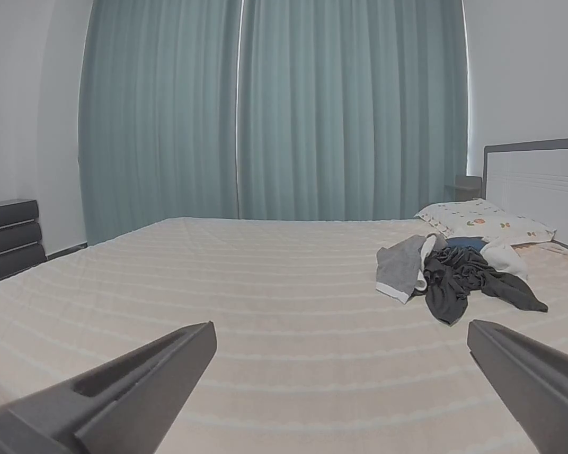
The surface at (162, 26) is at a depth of 1.88 m.
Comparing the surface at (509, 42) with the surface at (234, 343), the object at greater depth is the surface at (509, 42).
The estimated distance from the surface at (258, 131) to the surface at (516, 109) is 1.66 m.
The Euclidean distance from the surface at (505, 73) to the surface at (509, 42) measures 0.18 m.
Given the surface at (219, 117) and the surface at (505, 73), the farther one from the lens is the surface at (219, 117).
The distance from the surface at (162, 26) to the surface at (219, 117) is 0.99 m.
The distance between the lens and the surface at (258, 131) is 1.93 m.
